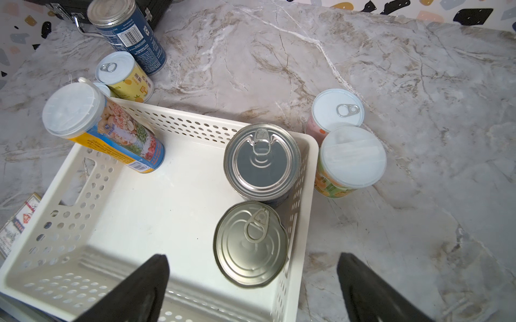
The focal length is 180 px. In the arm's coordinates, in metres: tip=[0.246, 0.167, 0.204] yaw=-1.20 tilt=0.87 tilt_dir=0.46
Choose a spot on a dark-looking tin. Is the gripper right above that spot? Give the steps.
Dark-looking tin: pixel (250, 238)
Where the gripper would land: (264, 253)
Offset right in the image ≈ -0.014 m
Offset up in the image ≈ 0.012 m
Image right, in the arm's axes = (cos(yaw), sin(yaw)) = (cos(-1.20), sin(-1.20)) = (0.362, -0.932)
Image up, in the arm's axes = (-sin(yaw), cos(yaw)) = (0.932, 0.362)
Move = offset right * image right + offset up * image up = -0.014 * (0.362, -0.932) + 0.012 * (0.932, 0.362) = (0.006, 0.017) m
New position = tip + move = (0.246, 0.167) + (0.006, 0.017) = (0.252, 0.184) m
Length of the move = sqrt(0.006^2 + 0.017^2) = 0.018 m
Lined up (within 0.02 m)? 0.018 < 0.02, so yes
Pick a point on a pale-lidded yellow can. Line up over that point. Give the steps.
Pale-lidded yellow can: pixel (119, 72)
Where the gripper would land: (264, 253)
Offset right in the image ≈ -0.265 m
Offset up in the image ≈ 0.276 m
Image right, in the arm's axes = (cos(yaw), sin(yaw)) = (cos(-1.20), sin(-1.20)) = (0.362, -0.932)
Image up, in the arm's axes = (-sin(yaw), cos(yaw)) = (0.932, 0.362)
Move = offset right * image right + offset up * image up = -0.265 * (0.362, -0.932) + 0.276 * (0.932, 0.362) = (0.161, 0.347) m
New position = tip + move = (0.246, 0.167) + (0.161, 0.347) = (0.407, 0.514) m
Length of the move = sqrt(0.161^2 + 0.347^2) = 0.383 m
Already lined up (within 0.02 m)? 0.383 >= 0.02, so no
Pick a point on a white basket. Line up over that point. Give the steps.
White basket: pixel (135, 216)
Where the gripper would land: (264, 253)
Offset right in the image ≈ -0.220 m
Offset up in the image ≈ 0.044 m
Image right, in the arm's axes = (cos(yaw), sin(yaw)) = (cos(-1.20), sin(-1.20)) = (0.362, -0.932)
Image up, in the arm's axes = (-sin(yaw), cos(yaw)) = (0.932, 0.362)
Move = offset right * image right + offset up * image up = -0.220 * (0.362, -0.932) + 0.044 * (0.932, 0.362) = (-0.039, 0.221) m
New position = tip + move = (0.246, 0.167) + (-0.039, 0.221) = (0.207, 0.388) m
Length of the move = sqrt((-0.039)^2 + 0.221^2) = 0.224 m
Already lined up (within 0.02 m)? 0.224 >= 0.02, so no
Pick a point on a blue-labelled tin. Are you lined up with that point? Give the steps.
Blue-labelled tin: pixel (117, 18)
Where the gripper would land: (264, 253)
Offset right in the image ≈ -0.243 m
Offset up in the image ≈ 0.332 m
Image right, in the arm's axes = (cos(yaw), sin(yaw)) = (cos(-1.20), sin(-1.20)) = (0.362, -0.932)
Image up, in the arm's axes = (-sin(yaw), cos(yaw)) = (0.932, 0.362)
Move = offset right * image right + offset up * image up = -0.243 * (0.362, -0.932) + 0.332 * (0.932, 0.362) = (0.221, 0.347) m
New position = tip + move = (0.246, 0.167) + (0.221, 0.347) = (0.467, 0.514) m
Length of the move = sqrt(0.221^2 + 0.347^2) = 0.411 m
Lined up (within 0.02 m)? 0.411 >= 0.02, so no
